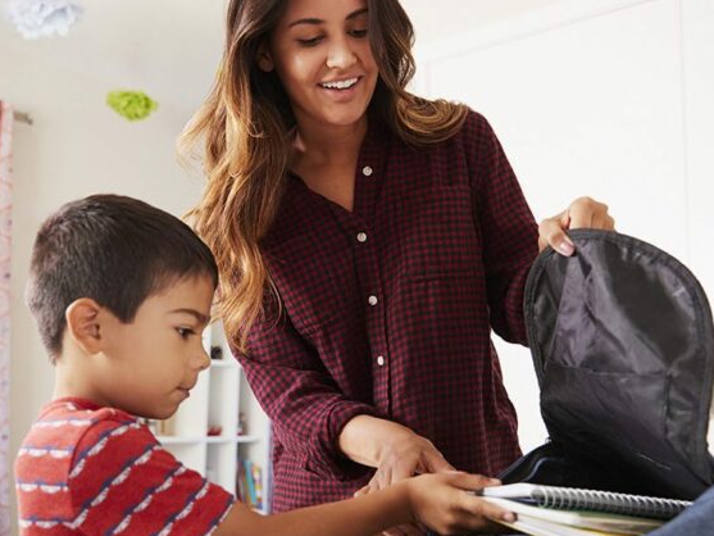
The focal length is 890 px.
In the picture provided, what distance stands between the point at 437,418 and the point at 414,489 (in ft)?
1.15

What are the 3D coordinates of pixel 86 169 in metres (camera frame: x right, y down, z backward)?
(-1.55, -0.56, -5.03)

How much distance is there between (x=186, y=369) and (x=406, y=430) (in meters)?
0.28

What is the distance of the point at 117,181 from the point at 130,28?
1081 mm

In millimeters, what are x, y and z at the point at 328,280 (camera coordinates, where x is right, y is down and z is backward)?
(-41, 18, -1293)

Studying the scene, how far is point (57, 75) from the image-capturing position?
16.1 ft

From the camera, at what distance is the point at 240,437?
5.33 meters

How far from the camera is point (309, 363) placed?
1331mm

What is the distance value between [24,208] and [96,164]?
1.81 ft

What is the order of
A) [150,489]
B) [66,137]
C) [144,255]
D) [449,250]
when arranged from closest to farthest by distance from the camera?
[150,489] → [144,255] → [449,250] → [66,137]

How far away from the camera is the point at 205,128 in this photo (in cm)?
145

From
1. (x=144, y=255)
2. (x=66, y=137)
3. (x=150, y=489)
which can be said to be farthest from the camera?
(x=66, y=137)

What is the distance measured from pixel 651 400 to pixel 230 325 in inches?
27.8

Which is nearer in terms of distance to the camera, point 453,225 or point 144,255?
point 144,255

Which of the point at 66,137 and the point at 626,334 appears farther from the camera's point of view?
the point at 66,137

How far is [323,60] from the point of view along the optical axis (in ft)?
4.18

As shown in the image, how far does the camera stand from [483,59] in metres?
3.73

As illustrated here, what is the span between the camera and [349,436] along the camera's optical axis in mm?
1125

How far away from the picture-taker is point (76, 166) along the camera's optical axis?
498cm

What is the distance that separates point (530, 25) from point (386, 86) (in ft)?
7.97

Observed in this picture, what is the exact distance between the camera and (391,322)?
1.25m

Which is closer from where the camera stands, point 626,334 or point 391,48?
point 626,334

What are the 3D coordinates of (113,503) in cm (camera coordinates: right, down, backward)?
(-22, 21, -80)
